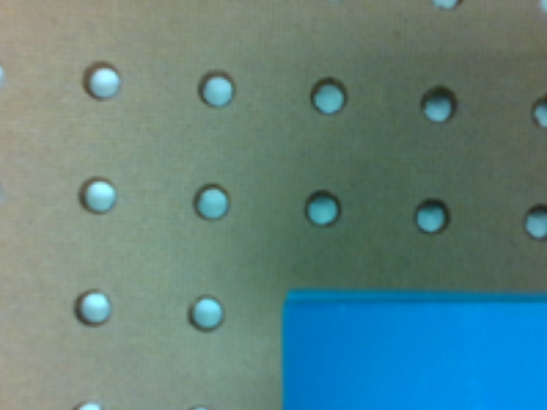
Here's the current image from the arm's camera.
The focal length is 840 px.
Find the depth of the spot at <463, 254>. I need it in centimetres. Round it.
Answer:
19 centimetres.
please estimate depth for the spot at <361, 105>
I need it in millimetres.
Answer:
189 millimetres.
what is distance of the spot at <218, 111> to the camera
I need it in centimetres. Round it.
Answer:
19 centimetres.
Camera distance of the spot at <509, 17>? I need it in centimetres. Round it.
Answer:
19 centimetres.
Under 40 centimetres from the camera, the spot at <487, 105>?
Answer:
Yes.
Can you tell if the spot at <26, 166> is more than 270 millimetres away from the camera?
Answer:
No.
